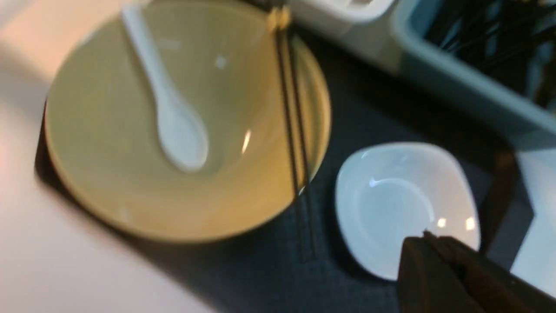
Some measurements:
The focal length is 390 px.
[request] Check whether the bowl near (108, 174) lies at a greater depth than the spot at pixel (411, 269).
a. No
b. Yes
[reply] b.
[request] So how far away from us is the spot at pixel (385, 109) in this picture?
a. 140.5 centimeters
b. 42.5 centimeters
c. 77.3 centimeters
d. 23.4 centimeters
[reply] b.
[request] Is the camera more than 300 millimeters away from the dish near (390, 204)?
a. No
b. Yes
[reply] b.
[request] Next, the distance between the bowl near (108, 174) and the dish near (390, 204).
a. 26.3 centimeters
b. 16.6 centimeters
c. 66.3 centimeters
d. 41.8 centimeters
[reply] a.
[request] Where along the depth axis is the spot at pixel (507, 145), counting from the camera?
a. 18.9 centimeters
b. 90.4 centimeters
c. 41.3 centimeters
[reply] c.
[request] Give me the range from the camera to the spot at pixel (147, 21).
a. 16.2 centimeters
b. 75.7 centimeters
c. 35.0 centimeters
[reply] c.
